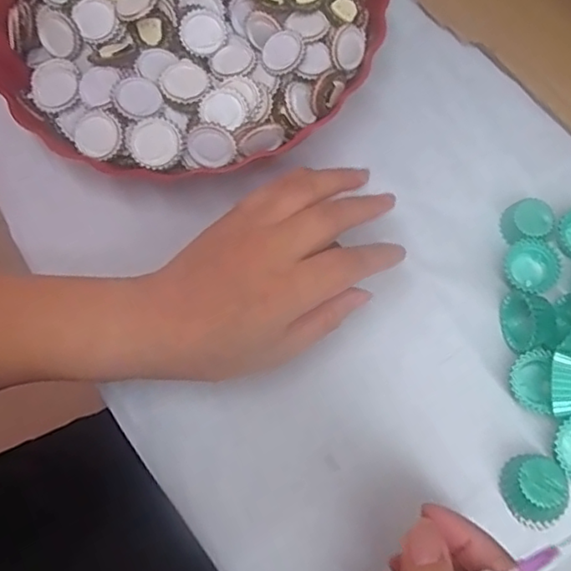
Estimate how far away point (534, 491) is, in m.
0.295
